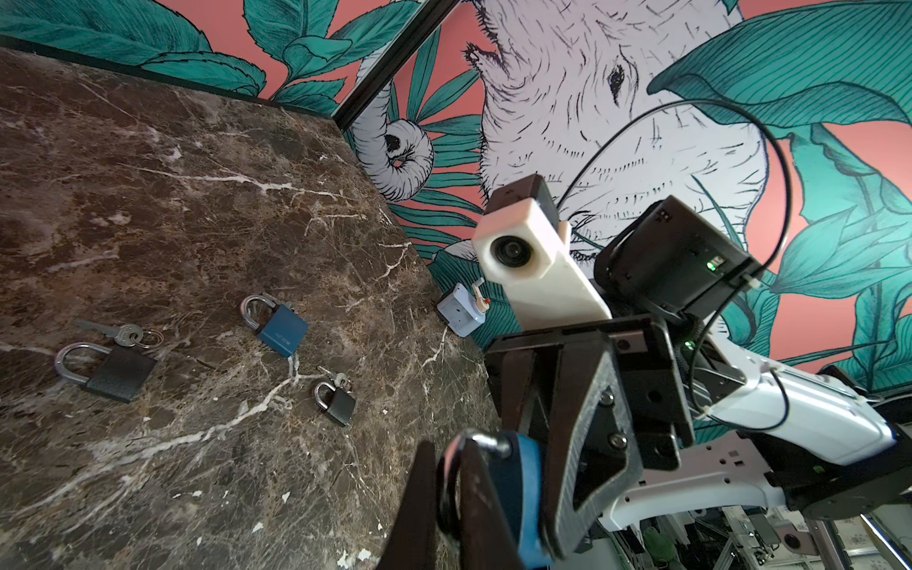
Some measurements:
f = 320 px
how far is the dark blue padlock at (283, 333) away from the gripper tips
0.305 m
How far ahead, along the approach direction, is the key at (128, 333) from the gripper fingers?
0.149 m
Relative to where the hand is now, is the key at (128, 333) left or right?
Left
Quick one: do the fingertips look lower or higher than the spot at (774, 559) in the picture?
Higher
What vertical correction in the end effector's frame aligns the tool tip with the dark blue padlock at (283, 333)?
Down: 0.120 m
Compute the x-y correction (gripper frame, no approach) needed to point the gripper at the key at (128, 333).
Left: 0.249 m, down: 0.065 m
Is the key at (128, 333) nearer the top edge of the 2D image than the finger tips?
Yes
